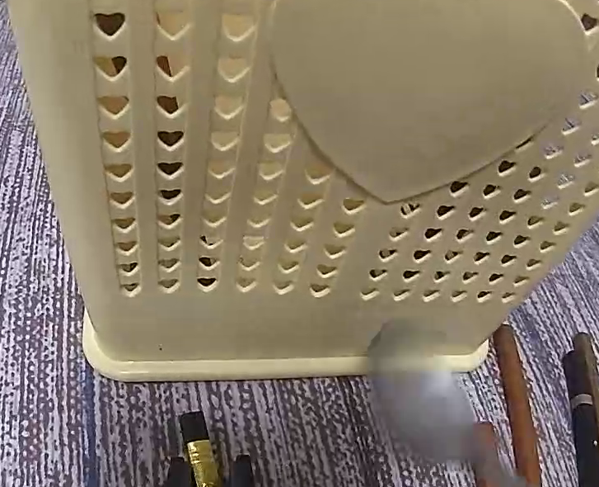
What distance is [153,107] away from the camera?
0.240ft

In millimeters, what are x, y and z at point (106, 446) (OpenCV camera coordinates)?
(-49, 52, 116)

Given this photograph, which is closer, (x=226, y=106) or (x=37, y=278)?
(x=226, y=106)

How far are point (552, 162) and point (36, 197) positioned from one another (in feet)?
0.555

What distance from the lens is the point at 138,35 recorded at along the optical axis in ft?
0.209

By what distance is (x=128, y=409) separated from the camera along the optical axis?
12.5 cm

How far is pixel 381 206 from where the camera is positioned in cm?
9.8

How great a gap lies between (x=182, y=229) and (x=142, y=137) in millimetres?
24

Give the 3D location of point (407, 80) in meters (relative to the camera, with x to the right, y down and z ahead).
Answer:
(0.017, -0.026, 0.075)

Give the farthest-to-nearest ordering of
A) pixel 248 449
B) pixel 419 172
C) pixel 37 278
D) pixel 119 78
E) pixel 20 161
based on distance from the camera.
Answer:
pixel 20 161
pixel 37 278
pixel 248 449
pixel 419 172
pixel 119 78

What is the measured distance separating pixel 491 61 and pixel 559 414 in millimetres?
133

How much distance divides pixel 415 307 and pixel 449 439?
4.5cm

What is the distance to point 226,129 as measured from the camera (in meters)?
0.079

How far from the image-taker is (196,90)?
0.237 feet

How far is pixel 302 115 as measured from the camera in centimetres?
7.8

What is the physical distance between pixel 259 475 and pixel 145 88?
9.8 centimetres

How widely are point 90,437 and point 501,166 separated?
118mm

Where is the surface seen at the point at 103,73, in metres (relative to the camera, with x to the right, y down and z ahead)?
(-0.027, -0.026, 0.067)

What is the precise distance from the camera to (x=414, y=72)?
0.074 meters

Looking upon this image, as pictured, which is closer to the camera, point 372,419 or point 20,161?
point 372,419

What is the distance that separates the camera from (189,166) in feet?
0.274

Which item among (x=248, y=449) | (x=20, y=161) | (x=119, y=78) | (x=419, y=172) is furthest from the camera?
(x=20, y=161)
